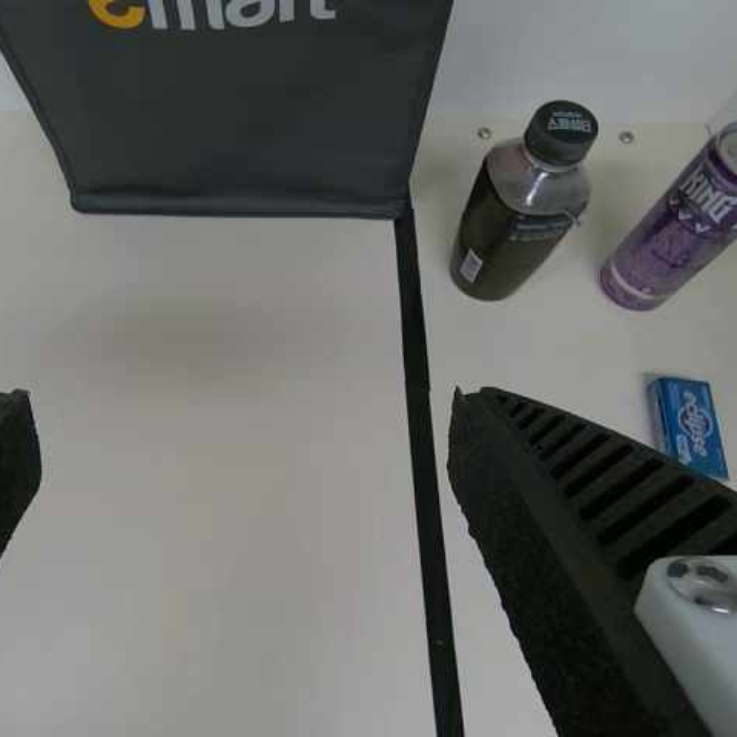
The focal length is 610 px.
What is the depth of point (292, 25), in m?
0.38
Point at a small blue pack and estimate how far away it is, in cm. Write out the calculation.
Pixel: (688, 427)
Endpoints: (655, 435), (717, 423)
Size in pixels = sqrt((717 - 655)^2 + (435 - 423)^2) = 63 px
Real size ≈ 4.4 cm
Distance from the camera = focal length * real size / size in pixels = 610 * 4.4 / 63 = 42.6 cm
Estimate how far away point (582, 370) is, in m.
0.48
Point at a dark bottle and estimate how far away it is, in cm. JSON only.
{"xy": [515, 215], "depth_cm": 40.7}
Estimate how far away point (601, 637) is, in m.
0.06
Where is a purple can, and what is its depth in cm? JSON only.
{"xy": [693, 224], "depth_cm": 41.2}
